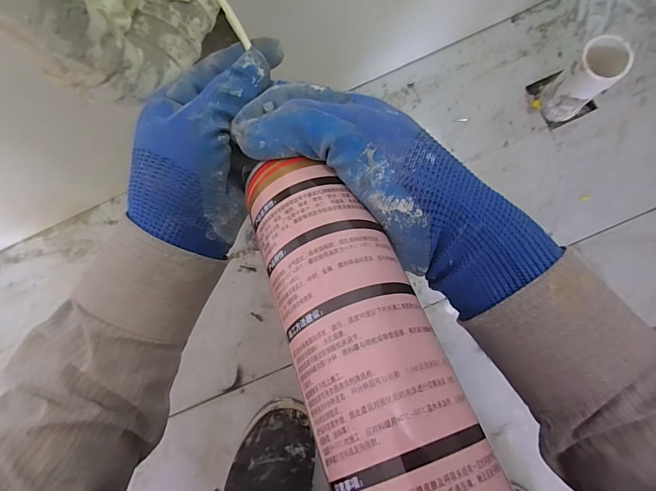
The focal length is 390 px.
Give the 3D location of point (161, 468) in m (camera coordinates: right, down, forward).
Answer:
(-0.227, 0.304, 0.533)

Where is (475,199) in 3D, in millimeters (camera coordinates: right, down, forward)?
(68, -21, 181)

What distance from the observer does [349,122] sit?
177mm

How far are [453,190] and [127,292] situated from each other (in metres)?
0.181

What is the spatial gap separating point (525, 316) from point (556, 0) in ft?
1.913

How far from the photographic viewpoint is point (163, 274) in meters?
0.221

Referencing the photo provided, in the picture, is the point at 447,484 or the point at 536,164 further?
the point at 536,164

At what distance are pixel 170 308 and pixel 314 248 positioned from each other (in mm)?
112

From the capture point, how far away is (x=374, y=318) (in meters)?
0.153

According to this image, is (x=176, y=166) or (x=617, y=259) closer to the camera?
(x=176, y=166)

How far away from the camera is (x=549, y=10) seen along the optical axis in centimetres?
55.7

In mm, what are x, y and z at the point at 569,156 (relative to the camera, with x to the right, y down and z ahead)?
(329, -122, 531)

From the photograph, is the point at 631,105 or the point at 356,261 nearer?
the point at 356,261

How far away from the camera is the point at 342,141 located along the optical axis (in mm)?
177

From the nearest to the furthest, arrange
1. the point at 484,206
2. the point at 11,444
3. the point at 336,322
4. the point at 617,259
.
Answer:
1. the point at 336,322
2. the point at 484,206
3. the point at 11,444
4. the point at 617,259

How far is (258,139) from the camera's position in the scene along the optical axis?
7.62 inches

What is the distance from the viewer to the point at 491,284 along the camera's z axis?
0.188 metres

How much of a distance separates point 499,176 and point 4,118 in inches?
28.05

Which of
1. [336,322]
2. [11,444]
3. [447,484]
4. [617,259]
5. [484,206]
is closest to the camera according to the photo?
[447,484]

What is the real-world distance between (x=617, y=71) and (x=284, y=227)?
1.533 ft

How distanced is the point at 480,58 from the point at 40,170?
2.313 feet

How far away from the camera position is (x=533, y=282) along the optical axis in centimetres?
18.0

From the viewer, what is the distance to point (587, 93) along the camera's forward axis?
18.45 inches
